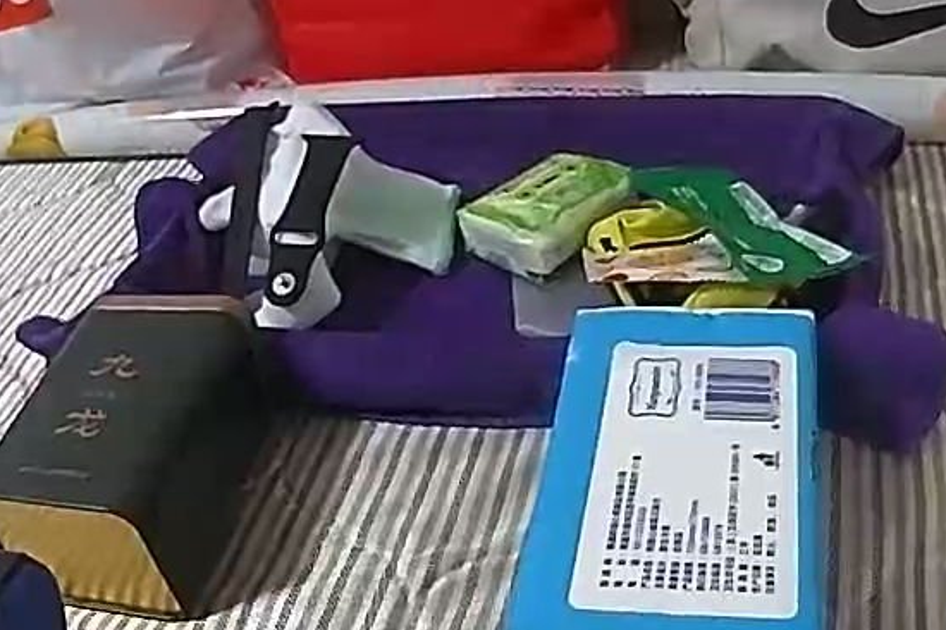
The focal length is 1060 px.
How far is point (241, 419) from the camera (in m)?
0.41
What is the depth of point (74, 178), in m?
0.67
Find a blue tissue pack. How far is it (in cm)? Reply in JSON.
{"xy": [688, 518], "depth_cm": 30.4}
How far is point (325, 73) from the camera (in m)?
0.70
